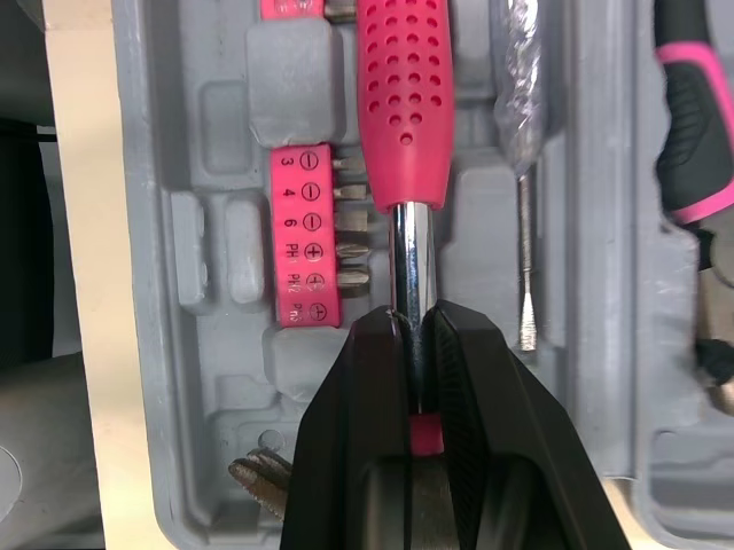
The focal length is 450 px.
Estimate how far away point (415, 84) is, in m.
0.094
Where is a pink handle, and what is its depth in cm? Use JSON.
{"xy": [406, 71], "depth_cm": 9.5}
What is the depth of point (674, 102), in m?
0.109
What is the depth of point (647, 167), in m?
0.108
